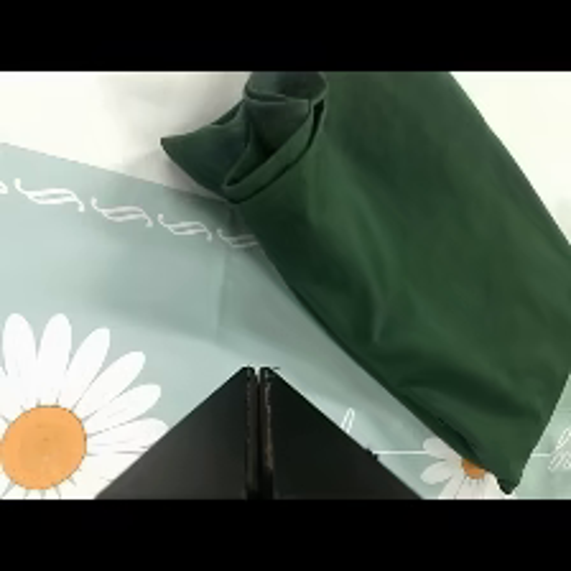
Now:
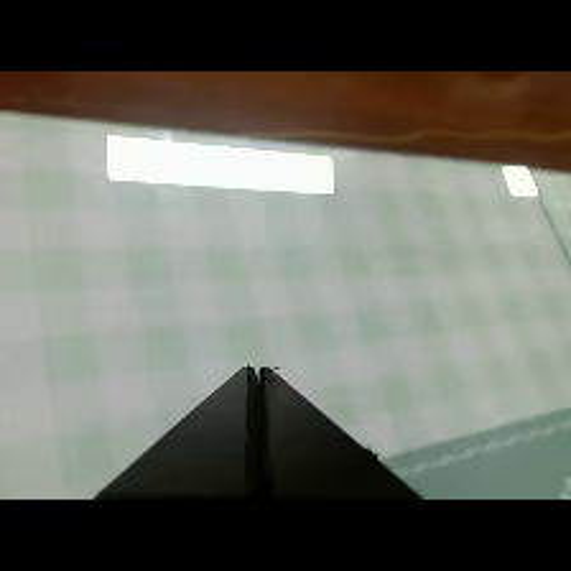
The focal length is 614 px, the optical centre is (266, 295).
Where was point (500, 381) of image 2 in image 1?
out of view
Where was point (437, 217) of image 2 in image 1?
out of view
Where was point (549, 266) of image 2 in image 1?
out of view
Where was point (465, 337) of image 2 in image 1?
out of view
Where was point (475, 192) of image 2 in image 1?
out of view
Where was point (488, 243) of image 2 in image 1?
out of view
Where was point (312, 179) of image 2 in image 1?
out of view
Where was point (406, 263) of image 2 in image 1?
out of view
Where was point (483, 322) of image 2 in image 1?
out of view
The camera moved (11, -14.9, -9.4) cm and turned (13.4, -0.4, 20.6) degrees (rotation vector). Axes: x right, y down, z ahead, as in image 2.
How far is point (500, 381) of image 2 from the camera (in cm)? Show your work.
In image 1: out of view, so can't triangulate
Estimated depth ≈ 70.0 cm
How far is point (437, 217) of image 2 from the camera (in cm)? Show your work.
In image 1: out of view, so can't triangulate
Estimated depth ≈ 75.7 cm
